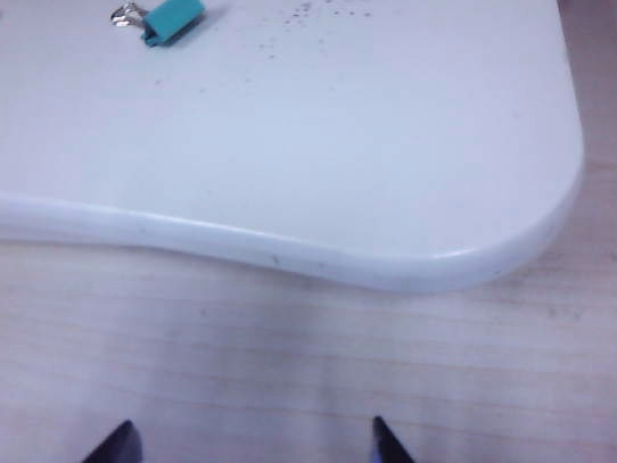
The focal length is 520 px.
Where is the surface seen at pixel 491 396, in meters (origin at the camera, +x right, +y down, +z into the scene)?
(0.058, 0.052, 0.166)

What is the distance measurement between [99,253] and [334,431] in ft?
0.424

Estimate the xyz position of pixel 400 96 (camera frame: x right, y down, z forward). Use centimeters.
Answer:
(3.1, -4.6, 17.6)

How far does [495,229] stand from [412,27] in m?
0.099

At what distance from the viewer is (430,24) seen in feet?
0.650

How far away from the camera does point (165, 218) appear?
16.0 cm

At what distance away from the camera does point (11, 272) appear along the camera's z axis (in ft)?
0.756

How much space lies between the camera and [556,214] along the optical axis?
140 mm

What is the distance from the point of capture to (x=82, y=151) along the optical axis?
0.611 feet

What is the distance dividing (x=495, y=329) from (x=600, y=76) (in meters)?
0.147

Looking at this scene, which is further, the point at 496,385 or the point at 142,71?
the point at 142,71

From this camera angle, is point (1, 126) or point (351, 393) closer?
point (351, 393)

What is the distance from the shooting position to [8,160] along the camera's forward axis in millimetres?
191

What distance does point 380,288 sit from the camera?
0.479ft

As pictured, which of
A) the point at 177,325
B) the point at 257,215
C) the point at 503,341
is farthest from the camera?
the point at 177,325

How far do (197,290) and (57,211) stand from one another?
0.200ft

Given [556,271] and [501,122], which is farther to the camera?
[556,271]

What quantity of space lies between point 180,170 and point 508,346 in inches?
4.91

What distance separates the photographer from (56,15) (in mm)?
254

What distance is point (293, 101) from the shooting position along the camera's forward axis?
0.603 feet

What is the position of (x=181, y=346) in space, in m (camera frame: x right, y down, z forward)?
(-0.048, 0.043, 0.195)

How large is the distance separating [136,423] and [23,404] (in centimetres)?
4.7

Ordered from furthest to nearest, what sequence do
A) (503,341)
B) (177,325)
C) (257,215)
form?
(177,325)
(503,341)
(257,215)
